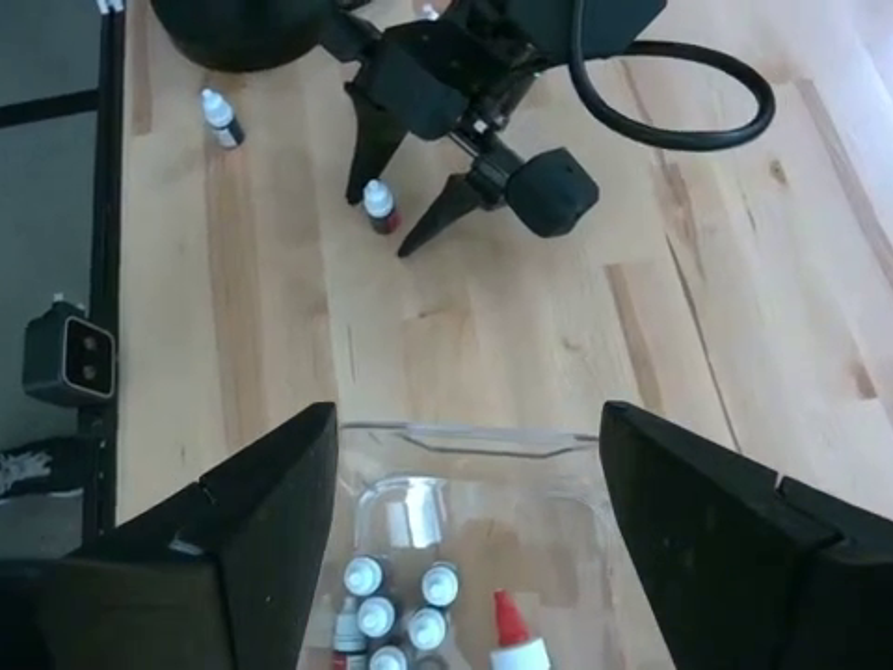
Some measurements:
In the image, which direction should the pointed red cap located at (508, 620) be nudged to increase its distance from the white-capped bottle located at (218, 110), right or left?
right

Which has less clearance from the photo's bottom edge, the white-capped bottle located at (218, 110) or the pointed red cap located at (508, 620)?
the pointed red cap

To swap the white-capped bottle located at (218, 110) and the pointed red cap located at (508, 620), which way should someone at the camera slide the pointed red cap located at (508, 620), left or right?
left

